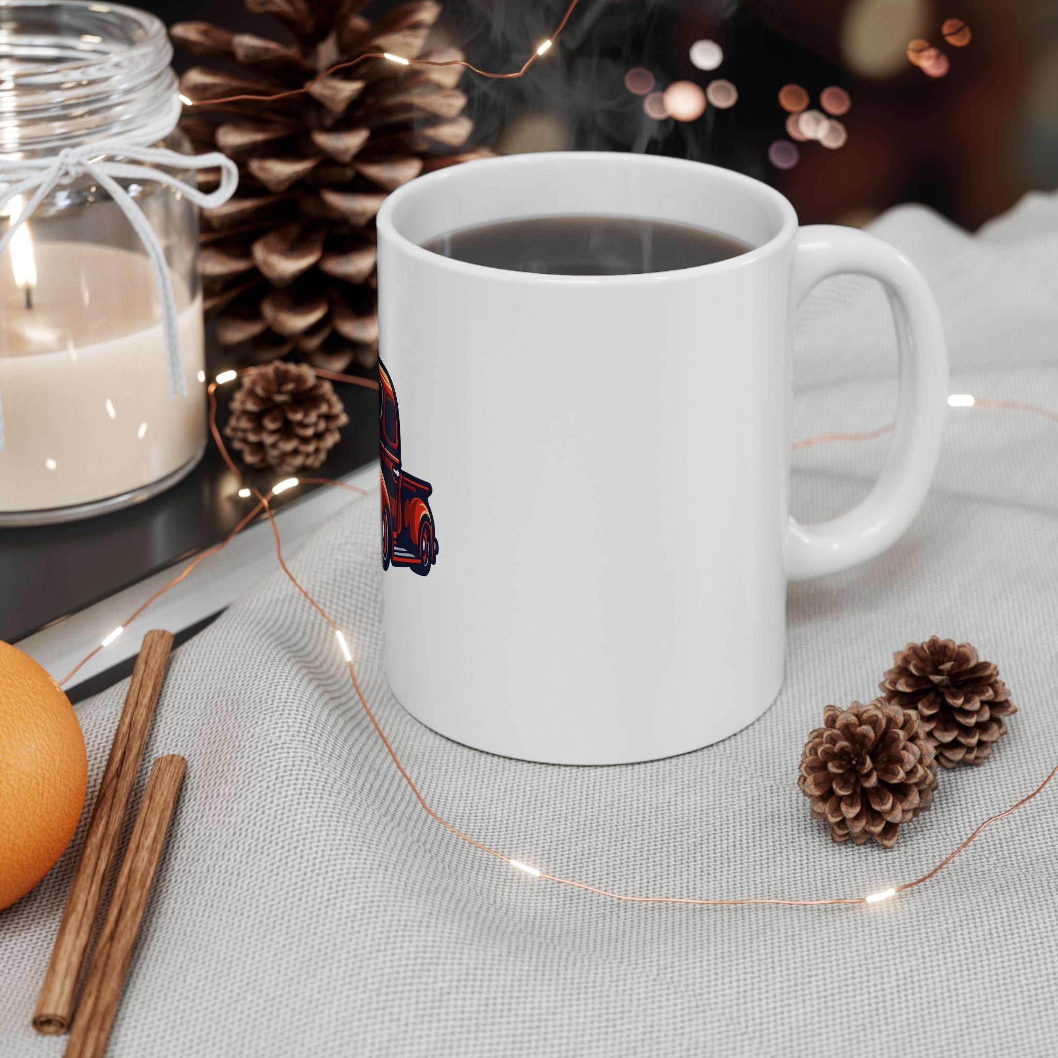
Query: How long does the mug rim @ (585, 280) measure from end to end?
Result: approx. 3.2 in
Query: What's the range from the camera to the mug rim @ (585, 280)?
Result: approx. 13.6 in
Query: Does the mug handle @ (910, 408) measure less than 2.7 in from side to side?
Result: yes
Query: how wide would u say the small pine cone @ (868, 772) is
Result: approx. 1.1 in
